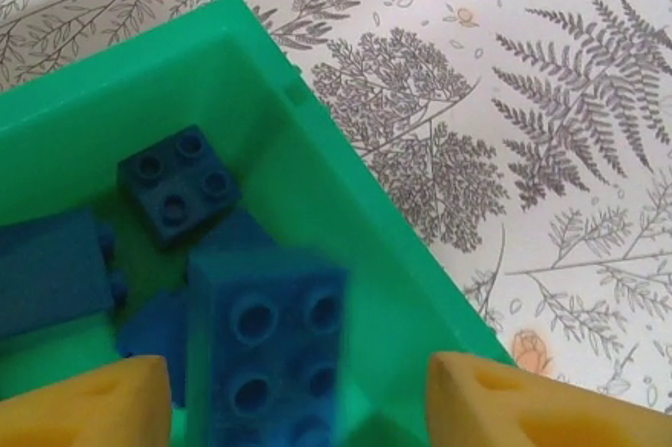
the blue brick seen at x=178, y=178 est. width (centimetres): 3.0
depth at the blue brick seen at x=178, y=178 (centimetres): 20.1
